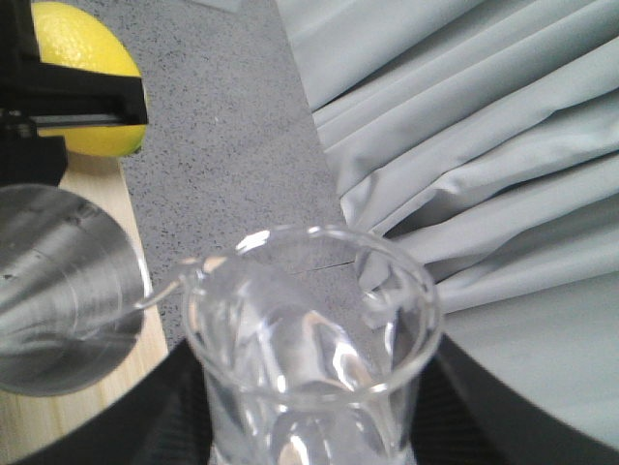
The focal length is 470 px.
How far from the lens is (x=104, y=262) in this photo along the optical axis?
0.384ft

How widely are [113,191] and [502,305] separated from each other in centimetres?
41.5

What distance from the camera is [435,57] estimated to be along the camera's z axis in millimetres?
521

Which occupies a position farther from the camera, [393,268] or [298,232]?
[298,232]

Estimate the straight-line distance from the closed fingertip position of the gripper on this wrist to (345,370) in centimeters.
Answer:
1.2

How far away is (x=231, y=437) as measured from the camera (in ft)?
0.324

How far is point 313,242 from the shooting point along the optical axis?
0.205 metres

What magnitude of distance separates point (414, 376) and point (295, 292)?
0.122 feet

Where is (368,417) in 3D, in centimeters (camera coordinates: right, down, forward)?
(1.1, 4.0, 9.8)

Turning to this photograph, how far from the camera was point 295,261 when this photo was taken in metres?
0.121

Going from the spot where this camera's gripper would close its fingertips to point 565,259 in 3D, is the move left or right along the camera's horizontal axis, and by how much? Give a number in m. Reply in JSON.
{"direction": "right", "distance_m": 0.238}

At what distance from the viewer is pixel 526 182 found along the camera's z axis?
47.2 cm

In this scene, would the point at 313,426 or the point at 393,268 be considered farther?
the point at 393,268

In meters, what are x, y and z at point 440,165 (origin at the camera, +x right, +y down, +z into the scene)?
(0.134, -0.060, 0.500)

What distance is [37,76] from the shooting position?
0.138 m

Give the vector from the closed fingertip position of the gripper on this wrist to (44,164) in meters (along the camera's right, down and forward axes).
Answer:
(-0.077, -0.048, 0.018)

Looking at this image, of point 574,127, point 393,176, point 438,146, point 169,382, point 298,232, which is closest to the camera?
point 169,382

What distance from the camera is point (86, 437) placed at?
0.069 meters

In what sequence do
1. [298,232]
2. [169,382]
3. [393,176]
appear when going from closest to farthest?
1. [169,382]
2. [298,232]
3. [393,176]

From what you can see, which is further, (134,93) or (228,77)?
(228,77)

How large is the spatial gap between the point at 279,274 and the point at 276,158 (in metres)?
0.387

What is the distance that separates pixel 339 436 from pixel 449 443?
0.074ft

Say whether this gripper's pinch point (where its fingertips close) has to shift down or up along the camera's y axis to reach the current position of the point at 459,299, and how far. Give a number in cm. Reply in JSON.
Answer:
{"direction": "down", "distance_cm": 4.9}

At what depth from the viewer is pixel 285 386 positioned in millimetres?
124

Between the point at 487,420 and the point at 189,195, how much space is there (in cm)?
32.7

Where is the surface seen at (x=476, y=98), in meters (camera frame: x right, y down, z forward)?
(0.171, -0.130, 0.500)

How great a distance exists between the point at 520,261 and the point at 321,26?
368 mm
